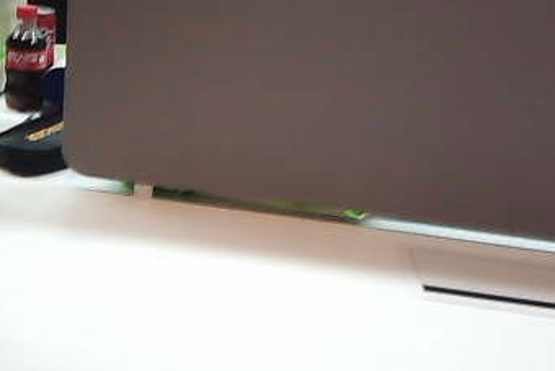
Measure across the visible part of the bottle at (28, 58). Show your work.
Real span ≈ 6.5 cm
Opposite edges: (5, 58), (48, 58)
Span in pixels = 48 − 5 = 43 px
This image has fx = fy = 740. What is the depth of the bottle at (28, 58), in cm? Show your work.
Distance from the camera = focal length × real span / span in pixels = 740 × 6.5 / 43 = 111.9 cm
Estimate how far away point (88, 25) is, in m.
0.848
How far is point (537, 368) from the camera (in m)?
0.656
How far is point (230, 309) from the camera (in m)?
0.695
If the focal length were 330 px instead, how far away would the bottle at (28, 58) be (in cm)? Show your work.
Distance from the camera = focal length × real span / span in pixels = 330 × 6.5 / 43 = 49.9 cm
